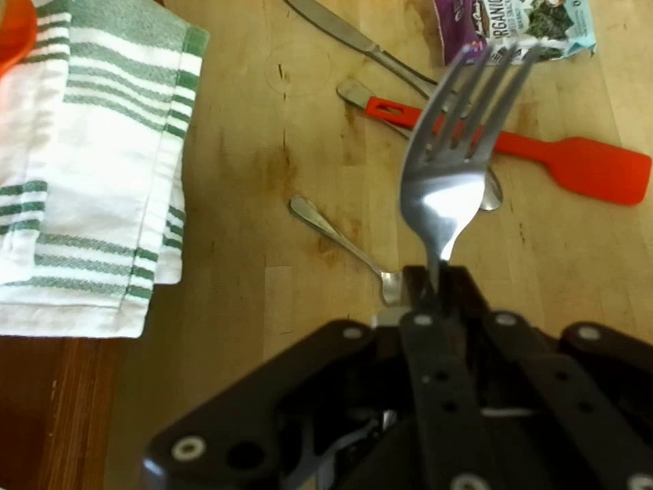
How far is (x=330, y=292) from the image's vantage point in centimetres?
42.8

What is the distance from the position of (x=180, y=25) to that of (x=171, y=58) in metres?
0.028

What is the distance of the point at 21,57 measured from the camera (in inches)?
12.23

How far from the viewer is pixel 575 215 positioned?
17.00 inches

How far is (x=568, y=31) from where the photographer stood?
0.446m

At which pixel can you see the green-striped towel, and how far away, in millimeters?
(114, 156), 307 millimeters

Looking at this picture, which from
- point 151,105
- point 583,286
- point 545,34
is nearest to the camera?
point 151,105

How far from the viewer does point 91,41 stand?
32.5 centimetres

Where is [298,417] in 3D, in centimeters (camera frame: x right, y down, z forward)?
(-0.5, 3.4, 9.9)

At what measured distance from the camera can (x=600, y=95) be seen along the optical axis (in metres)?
0.469

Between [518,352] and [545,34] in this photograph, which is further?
[545,34]

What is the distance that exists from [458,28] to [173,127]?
29.0cm

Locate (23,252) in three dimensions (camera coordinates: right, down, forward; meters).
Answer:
(-0.160, 0.004, 0.269)

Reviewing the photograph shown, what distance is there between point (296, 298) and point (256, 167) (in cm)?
13.3

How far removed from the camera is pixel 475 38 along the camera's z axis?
17.94 inches

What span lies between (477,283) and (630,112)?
0.225 metres

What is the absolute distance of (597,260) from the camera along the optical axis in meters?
0.417

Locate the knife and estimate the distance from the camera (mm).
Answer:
(338, 25), 515 mm

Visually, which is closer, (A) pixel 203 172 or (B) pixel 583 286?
(B) pixel 583 286

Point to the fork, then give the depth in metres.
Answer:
(447,198), 0.154 metres
